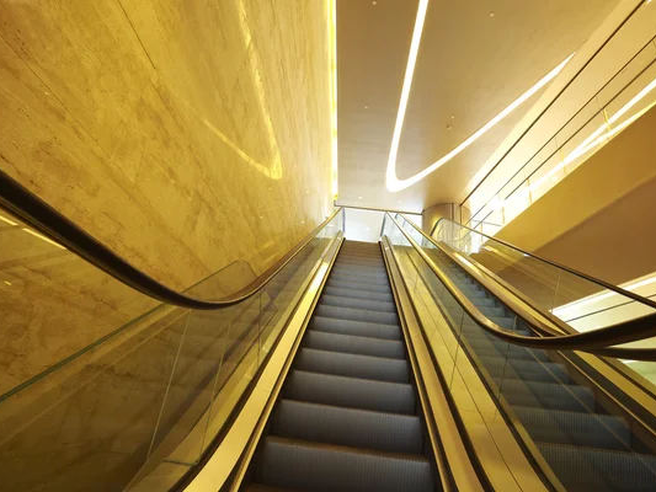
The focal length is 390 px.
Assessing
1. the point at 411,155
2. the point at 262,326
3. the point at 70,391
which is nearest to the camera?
the point at 70,391

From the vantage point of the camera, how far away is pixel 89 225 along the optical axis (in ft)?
6.08

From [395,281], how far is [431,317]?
2.16 metres

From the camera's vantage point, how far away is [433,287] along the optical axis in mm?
4193

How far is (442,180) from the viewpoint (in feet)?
40.7

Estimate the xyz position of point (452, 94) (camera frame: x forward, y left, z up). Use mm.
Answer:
(7761, -2536, 3091)

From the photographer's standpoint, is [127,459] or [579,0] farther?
[579,0]

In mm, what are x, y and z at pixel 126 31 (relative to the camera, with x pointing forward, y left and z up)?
(2023, 1034, 1103)

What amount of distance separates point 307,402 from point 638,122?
5.05 m

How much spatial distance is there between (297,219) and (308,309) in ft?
11.3

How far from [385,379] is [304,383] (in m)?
0.73

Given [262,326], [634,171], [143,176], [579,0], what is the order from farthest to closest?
[579,0]
[634,171]
[262,326]
[143,176]

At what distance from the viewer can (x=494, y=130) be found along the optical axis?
919 centimetres

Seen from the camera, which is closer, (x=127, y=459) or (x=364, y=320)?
(x=127, y=459)

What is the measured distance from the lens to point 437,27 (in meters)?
6.23

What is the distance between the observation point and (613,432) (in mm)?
1638

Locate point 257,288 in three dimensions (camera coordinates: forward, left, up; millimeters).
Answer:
(2544, 456, -278)

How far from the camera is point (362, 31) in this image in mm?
6522

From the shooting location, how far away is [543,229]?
6.50 m

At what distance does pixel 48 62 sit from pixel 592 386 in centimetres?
285

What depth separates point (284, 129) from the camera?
5.53 m

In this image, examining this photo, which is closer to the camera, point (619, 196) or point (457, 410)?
point (457, 410)

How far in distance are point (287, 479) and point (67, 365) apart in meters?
1.30
